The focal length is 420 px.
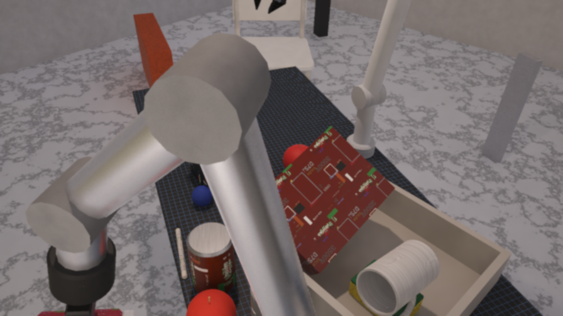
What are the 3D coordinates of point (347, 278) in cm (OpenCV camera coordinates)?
(11.6, 21.3, 74.6)

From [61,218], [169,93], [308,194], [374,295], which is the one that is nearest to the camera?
[169,93]

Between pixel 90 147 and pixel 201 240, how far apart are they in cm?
196.2

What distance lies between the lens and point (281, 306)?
357 mm

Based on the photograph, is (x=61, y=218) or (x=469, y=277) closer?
(x=61, y=218)

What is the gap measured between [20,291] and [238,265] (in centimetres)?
128.7

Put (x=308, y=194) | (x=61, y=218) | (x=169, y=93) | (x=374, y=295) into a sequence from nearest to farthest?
1. (x=169, y=93)
2. (x=61, y=218)
3. (x=374, y=295)
4. (x=308, y=194)

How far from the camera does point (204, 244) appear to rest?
66.2cm

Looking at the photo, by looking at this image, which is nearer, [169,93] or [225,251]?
[169,93]

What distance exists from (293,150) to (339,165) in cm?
20.9

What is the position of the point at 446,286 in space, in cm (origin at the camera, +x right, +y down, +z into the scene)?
(28.7, 22.3, 73.8)

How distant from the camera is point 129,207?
6.543 ft

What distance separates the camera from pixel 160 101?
0.247 meters

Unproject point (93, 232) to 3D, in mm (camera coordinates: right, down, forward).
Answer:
(-165, 65, 372)

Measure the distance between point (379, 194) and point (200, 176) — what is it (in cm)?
39.2

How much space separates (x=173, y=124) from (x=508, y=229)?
6.674 ft

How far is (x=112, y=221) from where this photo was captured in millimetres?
1920

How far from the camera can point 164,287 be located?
5.396ft

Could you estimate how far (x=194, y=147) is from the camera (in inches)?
10.30

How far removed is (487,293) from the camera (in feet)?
2.384

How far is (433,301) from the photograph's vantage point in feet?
2.338

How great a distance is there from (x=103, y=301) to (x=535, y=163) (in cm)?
225.6

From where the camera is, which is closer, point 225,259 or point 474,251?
point 225,259
